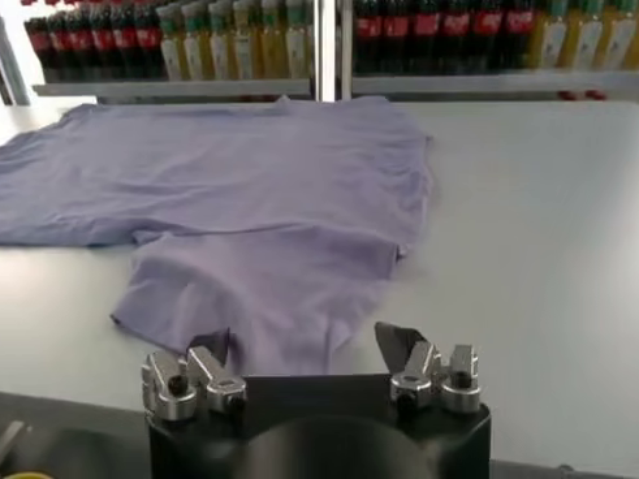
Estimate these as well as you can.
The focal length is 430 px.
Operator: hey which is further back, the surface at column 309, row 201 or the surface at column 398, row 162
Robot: The surface at column 398, row 162
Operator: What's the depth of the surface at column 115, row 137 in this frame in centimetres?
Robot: ~60.1 cm
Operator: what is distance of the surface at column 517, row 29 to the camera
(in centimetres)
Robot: ~105.6 cm
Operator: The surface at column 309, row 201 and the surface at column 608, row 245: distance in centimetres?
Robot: ~24.4 cm
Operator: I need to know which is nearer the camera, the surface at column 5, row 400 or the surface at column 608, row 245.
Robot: The surface at column 5, row 400
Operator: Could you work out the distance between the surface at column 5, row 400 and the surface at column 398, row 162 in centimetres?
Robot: ~40.3 cm
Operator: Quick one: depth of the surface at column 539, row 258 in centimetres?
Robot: ~32.7 cm
